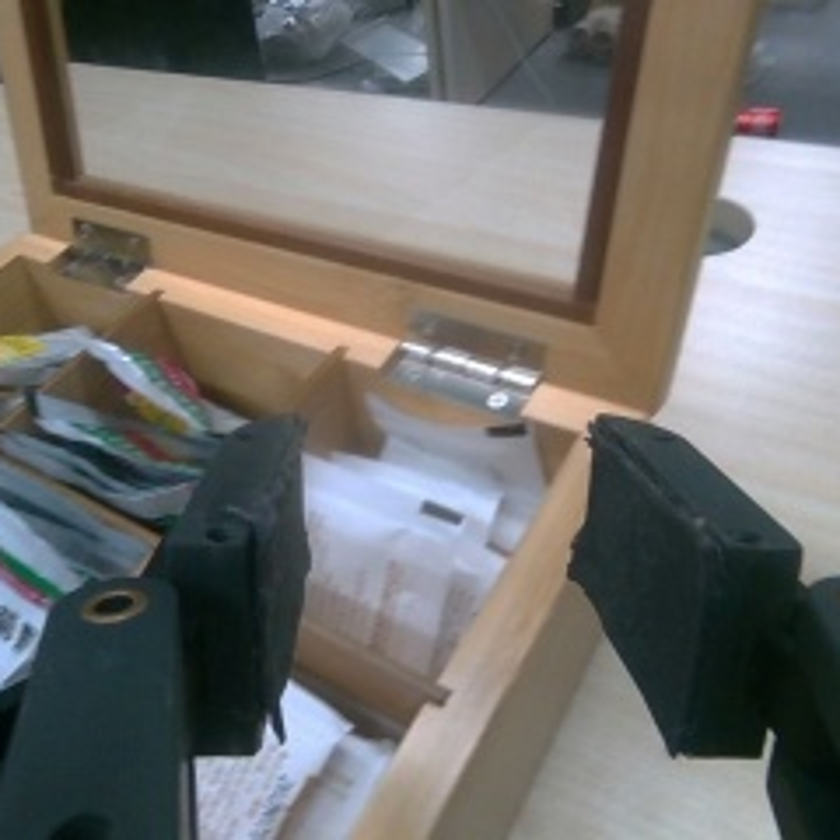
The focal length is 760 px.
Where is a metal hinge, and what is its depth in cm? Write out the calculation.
Pixel: (467, 362)
Opposite edges: (456, 397), (480, 327)
Size in pixels = sqrt((480 - 456)^2 + (397 - 327)^2) = 74 px
True size: about 1.9 cm
Distance from the camera = focal length * true size / size in pixels = 760 * 1.9 / 74 = 19.5 cm
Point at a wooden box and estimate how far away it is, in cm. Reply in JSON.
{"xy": [334, 264], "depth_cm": 20.6}
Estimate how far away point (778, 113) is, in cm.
150.4
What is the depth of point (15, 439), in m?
0.191
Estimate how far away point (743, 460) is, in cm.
24.9
